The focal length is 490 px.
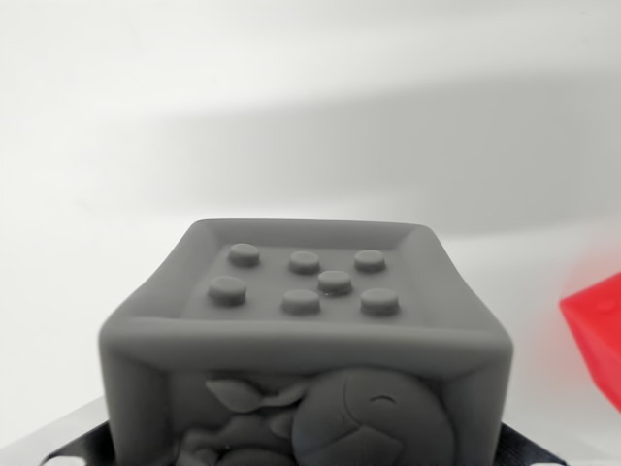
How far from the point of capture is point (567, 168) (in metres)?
0.216

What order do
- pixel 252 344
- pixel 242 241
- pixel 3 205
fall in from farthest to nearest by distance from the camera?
1. pixel 3 205
2. pixel 242 241
3. pixel 252 344

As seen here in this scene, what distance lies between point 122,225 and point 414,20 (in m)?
0.154

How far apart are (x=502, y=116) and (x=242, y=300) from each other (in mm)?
171

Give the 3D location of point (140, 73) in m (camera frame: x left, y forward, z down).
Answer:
(0.074, 0.206, -0.067)

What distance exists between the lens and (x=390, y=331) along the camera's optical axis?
0.070 m

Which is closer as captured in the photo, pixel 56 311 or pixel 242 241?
pixel 242 241

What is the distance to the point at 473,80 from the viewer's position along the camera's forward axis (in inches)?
8.10

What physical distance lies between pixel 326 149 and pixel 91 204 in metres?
0.108

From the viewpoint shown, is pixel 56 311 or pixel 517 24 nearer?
pixel 517 24

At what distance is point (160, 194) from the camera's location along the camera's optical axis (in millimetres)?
220

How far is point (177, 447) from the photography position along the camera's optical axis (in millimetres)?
76

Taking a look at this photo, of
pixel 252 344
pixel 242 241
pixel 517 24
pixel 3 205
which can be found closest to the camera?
pixel 252 344

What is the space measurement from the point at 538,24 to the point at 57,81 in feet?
0.651

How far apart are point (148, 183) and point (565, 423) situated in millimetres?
237

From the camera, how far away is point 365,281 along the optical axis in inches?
3.44

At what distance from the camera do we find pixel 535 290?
233mm

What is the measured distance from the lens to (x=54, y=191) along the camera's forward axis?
8.67 inches

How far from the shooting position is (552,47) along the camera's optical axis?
20.2 cm

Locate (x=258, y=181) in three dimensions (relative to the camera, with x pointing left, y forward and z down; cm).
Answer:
(2.7, 21.8, -2.4)

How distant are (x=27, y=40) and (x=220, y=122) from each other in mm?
84

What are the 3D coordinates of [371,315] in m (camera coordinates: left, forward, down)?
(-0.008, 0.075, 0.012)

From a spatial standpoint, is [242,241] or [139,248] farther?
[139,248]
